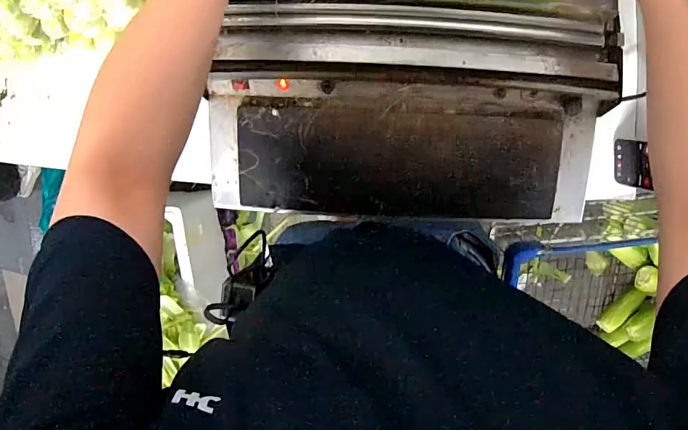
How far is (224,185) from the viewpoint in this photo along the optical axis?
549mm

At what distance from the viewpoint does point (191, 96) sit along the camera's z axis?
319 mm

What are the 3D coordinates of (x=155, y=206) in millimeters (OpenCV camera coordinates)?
(-133, -2, 296)

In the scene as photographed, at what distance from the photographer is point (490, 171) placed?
1.649ft

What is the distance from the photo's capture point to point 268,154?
515mm

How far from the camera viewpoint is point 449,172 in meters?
0.507

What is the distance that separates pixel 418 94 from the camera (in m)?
0.484

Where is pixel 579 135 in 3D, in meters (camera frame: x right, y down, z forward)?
(0.285, -0.088, 0.478)

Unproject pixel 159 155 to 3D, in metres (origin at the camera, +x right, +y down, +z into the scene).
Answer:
(-0.130, -0.038, 0.291)

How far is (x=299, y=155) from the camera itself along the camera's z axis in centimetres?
51.4

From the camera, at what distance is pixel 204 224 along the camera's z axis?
136.2cm

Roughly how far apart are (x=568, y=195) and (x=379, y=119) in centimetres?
25.8

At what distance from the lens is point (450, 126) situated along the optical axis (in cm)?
49.2
